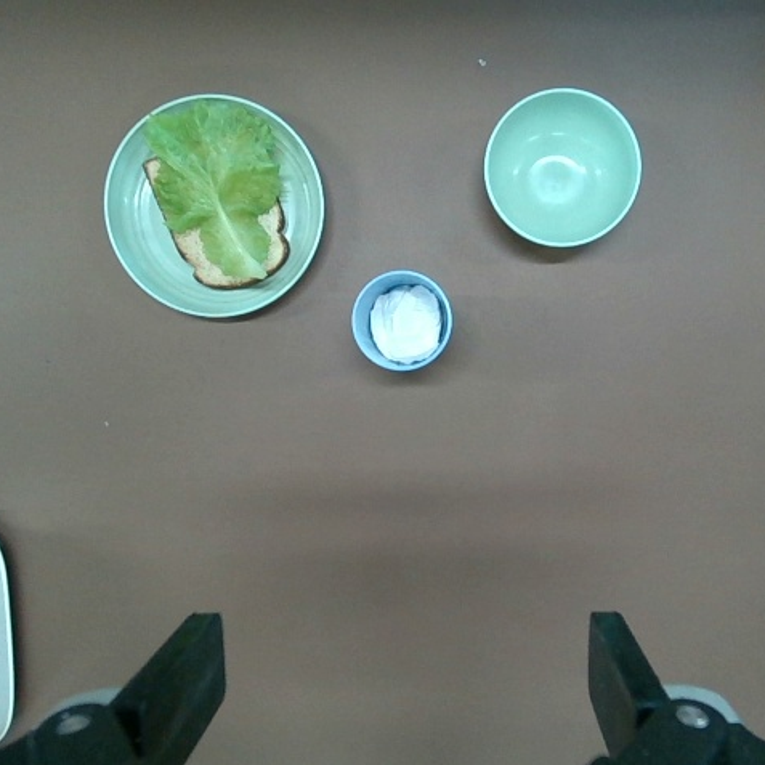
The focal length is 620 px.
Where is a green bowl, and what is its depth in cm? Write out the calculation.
Position in the image: (562, 151)
Endpoints: (562, 89), (562, 246)
Size in the image = 246 - 89 = 157 px
True size ≈ 13.2 cm
Distance = focal length * true size / size in the image = 620 * 13.2 / 157 = 52.1 cm
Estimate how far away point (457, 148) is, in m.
0.582
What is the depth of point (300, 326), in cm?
59.3
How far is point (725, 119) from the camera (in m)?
0.581
